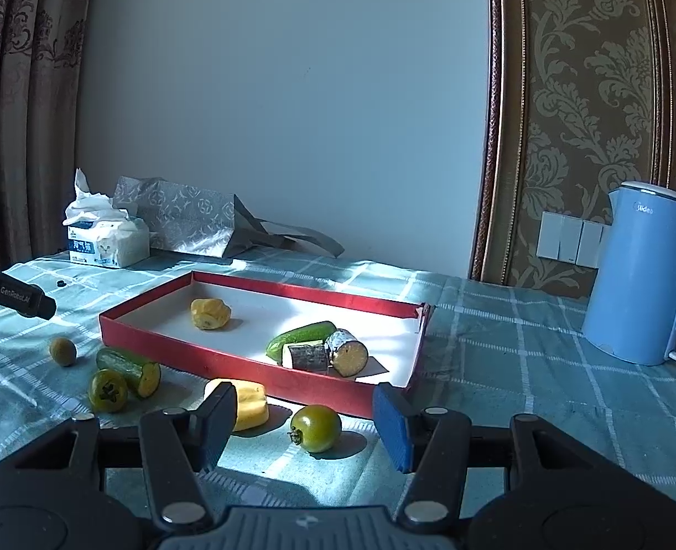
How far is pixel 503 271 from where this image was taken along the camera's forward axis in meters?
0.772

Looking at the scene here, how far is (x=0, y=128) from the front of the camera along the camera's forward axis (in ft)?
2.619

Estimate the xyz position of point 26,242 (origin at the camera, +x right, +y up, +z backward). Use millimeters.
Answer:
(-888, 103, -940)

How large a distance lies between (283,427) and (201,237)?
0.488m

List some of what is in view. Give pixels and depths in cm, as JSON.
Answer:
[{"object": "green tomato", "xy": [316, 427], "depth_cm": 26.4}, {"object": "blue kettle", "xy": [641, 277], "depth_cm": 43.1}, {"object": "yellow chunk", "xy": [249, 404], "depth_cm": 29.4}]

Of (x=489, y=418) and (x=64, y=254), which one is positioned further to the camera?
(x=64, y=254)

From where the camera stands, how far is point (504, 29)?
0.654 meters

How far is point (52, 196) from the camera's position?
106.7cm

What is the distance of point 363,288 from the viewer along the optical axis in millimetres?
627

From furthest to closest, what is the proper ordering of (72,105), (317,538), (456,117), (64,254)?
(72,105), (456,117), (64,254), (317,538)

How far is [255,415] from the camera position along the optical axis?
28.9cm

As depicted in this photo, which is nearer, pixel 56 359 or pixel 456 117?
pixel 56 359

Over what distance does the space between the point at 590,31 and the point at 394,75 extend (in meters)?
0.444

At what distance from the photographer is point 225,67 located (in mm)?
942

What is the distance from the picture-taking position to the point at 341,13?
32.24 inches

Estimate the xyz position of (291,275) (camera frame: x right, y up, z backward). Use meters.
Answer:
(-0.073, -0.001, -0.650)

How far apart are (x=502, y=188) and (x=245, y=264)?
0.495m

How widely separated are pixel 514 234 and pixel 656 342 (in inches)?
14.82
